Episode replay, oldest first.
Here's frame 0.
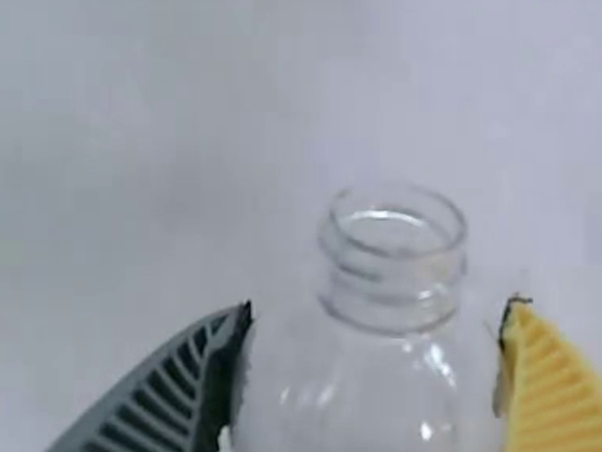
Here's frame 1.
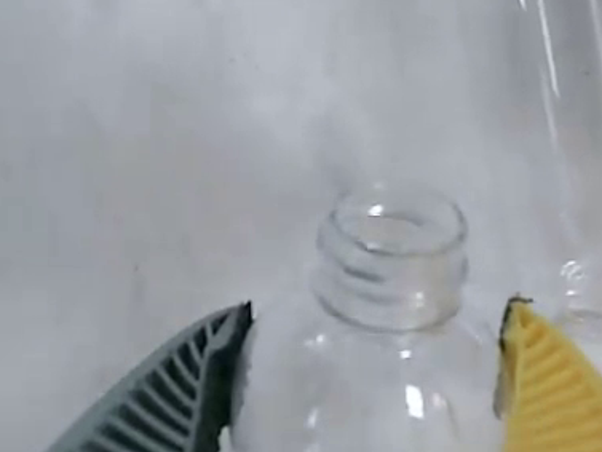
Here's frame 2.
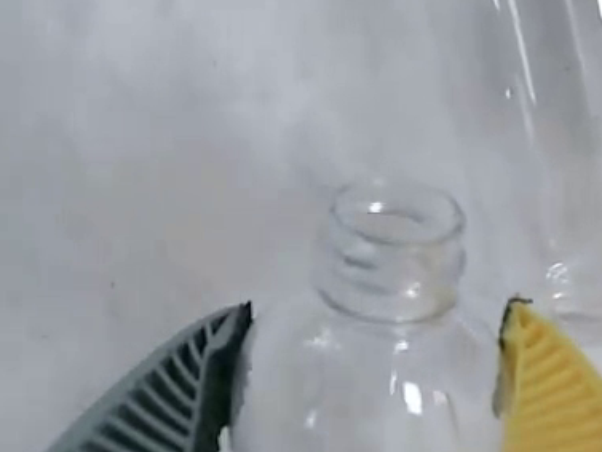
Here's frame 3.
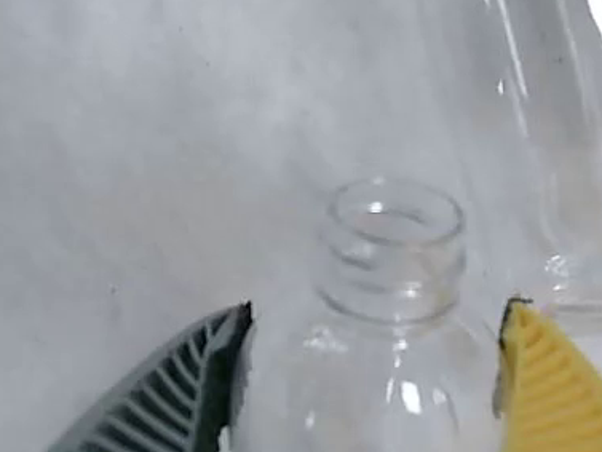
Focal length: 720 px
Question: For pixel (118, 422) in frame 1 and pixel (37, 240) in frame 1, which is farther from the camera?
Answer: Pixel (37, 240) in frame 1 is further away.

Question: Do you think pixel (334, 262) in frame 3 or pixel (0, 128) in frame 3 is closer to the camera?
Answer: Pixel (334, 262) in frame 3, it seems.

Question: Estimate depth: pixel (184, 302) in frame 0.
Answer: I'd estimate 9.1 inches.

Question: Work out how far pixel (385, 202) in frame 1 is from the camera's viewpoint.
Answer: It's about 6.4 inches away.

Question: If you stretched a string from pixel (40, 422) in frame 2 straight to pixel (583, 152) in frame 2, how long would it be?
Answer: roughly 5.3 inches

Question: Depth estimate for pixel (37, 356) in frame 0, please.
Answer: Approximately 9.5 inches.

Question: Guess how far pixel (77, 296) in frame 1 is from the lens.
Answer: It's 6.8 inches away.

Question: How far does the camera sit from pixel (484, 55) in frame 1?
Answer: It's roughly 6.3 inches from the lens.

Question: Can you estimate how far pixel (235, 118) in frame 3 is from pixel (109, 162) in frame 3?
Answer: Roughly 1.2 inches.

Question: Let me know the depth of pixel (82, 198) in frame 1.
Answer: Its depth is about 6.7 inches.

